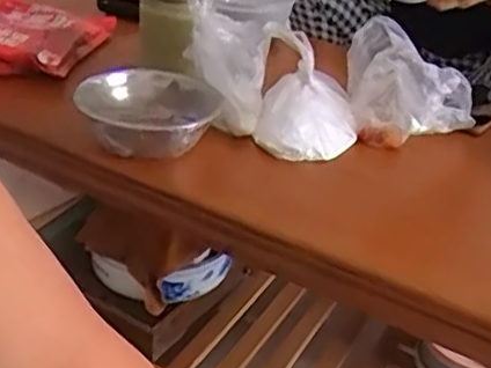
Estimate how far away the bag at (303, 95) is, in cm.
84.3
